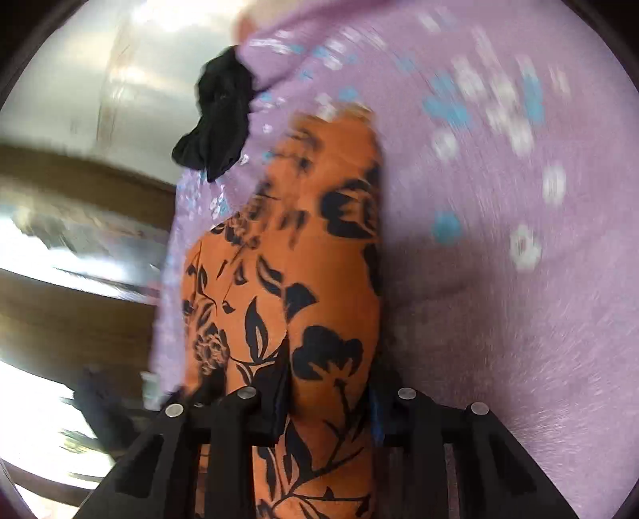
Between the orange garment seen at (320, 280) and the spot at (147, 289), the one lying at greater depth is the spot at (147, 289).
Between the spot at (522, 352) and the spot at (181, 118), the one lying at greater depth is the spot at (181, 118).
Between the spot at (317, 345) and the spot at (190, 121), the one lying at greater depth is the spot at (190, 121).
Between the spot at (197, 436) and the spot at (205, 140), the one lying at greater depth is the spot at (205, 140).
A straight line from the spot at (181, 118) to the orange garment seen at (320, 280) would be 41 in long.
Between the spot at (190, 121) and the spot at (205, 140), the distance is 22 in.
